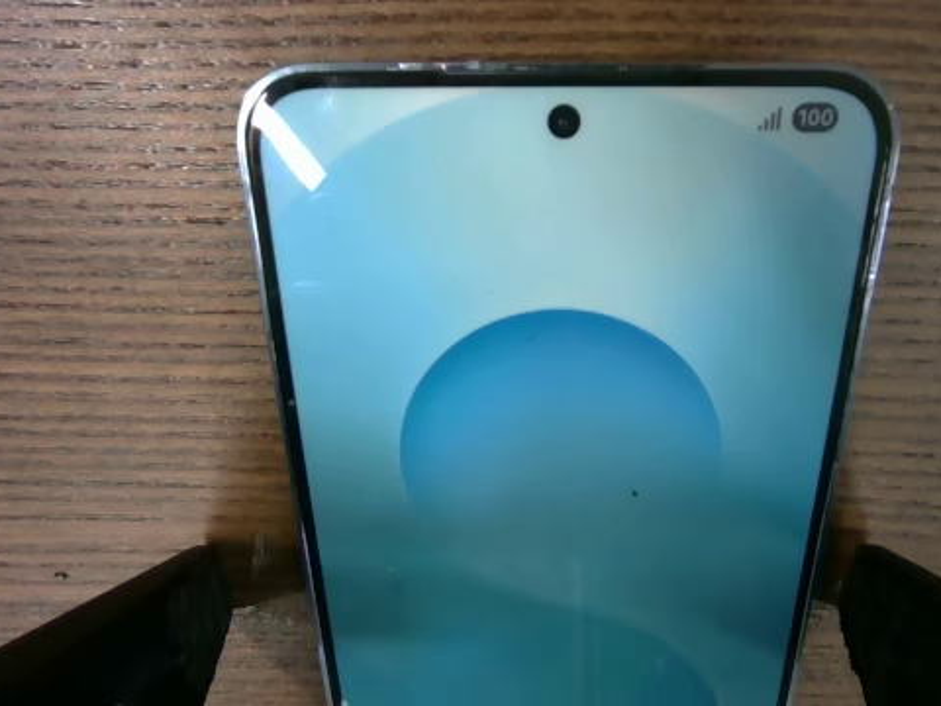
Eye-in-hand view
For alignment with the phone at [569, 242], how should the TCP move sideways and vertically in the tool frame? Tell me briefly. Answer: Approximately 0.4 centimetres to the right and 5.2 centimetres up.
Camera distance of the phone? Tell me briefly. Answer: 7.2 centimetres.
